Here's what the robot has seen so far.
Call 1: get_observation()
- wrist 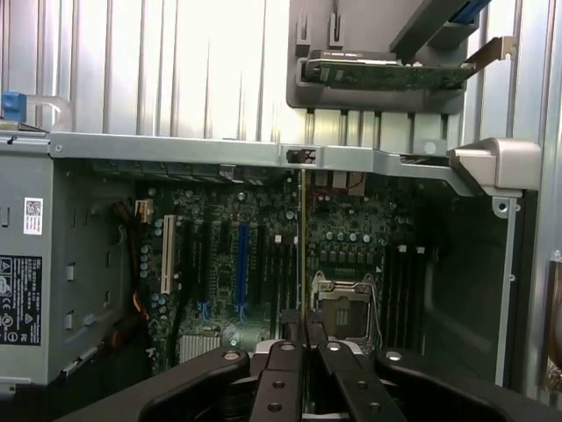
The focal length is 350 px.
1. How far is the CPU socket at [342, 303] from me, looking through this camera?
roughly 389 millimetres
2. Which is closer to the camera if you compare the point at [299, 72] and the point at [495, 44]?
the point at [495, 44]
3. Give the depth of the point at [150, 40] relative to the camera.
roughly 399 millimetres
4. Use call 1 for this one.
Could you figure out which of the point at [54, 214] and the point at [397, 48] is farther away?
the point at [397, 48]
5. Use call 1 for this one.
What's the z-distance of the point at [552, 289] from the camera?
roughly 416 millimetres
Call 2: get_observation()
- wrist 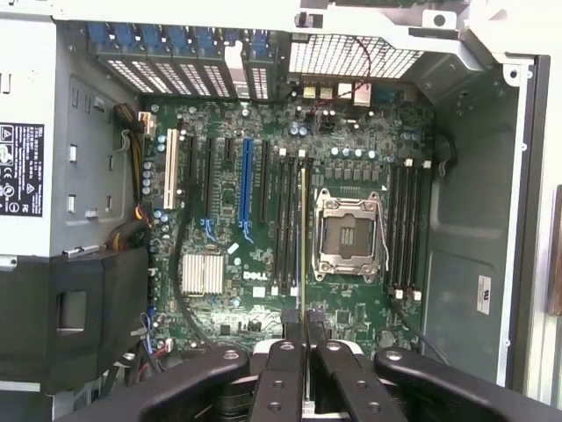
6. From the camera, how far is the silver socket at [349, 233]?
roughly 385 millimetres
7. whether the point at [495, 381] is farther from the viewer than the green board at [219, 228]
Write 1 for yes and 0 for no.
0
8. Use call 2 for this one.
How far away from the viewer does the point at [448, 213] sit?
roughly 354 millimetres
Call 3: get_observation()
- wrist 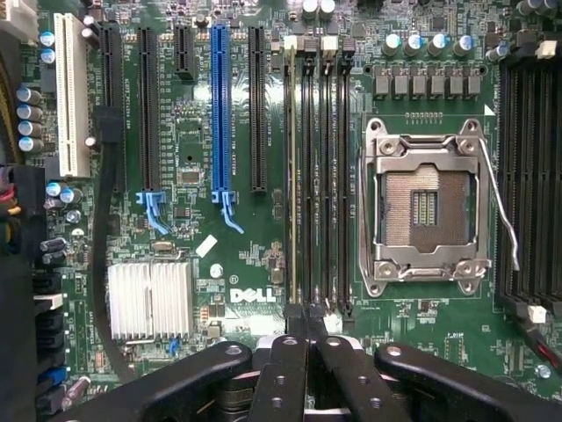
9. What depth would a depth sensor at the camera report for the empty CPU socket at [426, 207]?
roughly 200 millimetres
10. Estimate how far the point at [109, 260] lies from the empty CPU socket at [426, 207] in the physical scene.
roughly 187 millimetres
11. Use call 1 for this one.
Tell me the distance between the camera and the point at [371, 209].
roughly 390 millimetres
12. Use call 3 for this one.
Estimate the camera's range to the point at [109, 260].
roughly 201 millimetres
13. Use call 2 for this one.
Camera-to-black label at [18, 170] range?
roughly 238 millimetres
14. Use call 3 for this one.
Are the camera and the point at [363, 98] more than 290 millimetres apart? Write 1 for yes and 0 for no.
0
